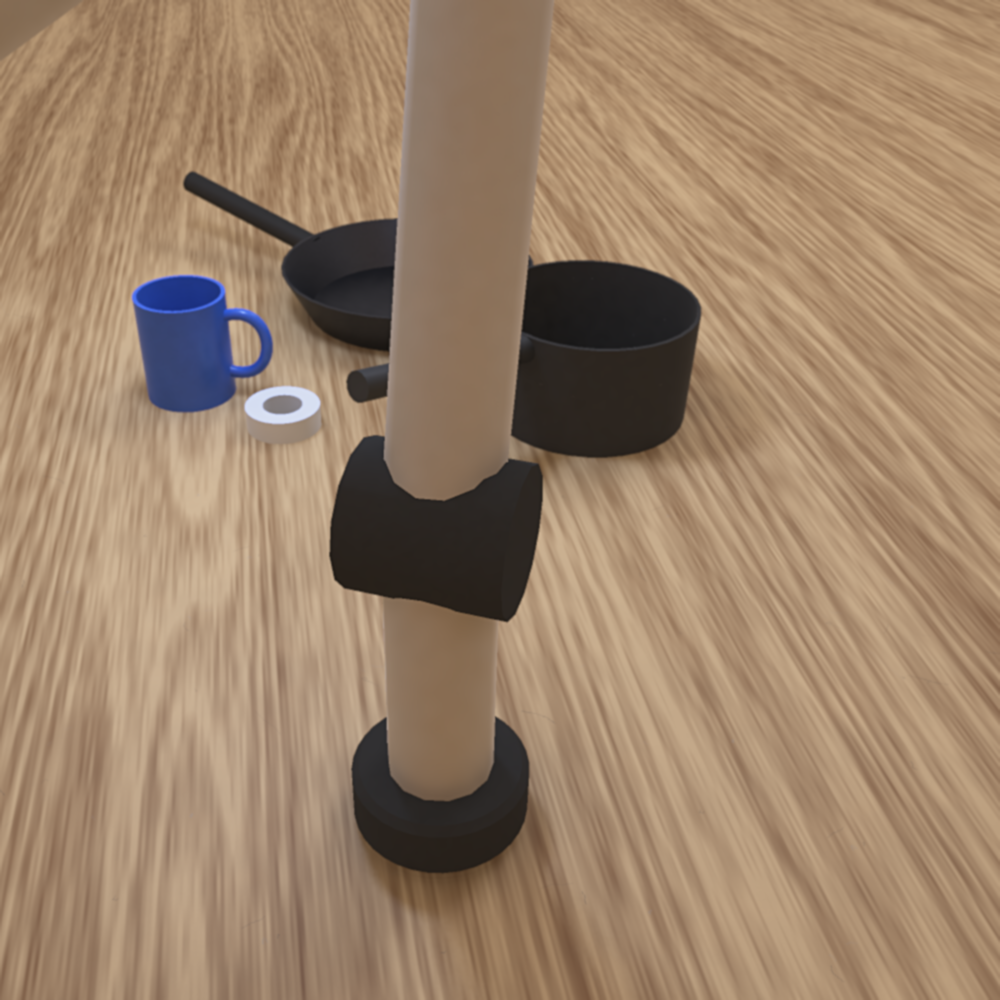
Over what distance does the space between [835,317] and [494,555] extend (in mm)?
765

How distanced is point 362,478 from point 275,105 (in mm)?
1337

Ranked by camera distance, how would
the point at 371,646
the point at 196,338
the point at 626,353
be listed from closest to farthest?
the point at 371,646
the point at 626,353
the point at 196,338

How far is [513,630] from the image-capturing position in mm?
727

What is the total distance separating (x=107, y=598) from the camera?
74.2 centimetres

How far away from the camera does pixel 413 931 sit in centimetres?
54.6

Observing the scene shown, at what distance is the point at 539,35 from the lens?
41.8 centimetres

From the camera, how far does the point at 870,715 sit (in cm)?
67.4

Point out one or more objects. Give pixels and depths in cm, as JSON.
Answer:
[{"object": "pot", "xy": [590, 382], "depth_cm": 85.9}]

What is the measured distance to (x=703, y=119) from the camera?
1.665 meters

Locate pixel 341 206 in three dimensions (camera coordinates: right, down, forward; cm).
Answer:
(-18.5, -34.2, 133.5)

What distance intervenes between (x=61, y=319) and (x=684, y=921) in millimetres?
811

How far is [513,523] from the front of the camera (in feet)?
1.537

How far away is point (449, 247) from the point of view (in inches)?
17.12

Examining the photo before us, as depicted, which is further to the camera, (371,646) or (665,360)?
(665,360)

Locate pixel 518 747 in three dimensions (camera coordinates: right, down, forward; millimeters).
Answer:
(10, 129, 598)

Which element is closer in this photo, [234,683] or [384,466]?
[384,466]

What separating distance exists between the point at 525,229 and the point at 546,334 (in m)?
0.564
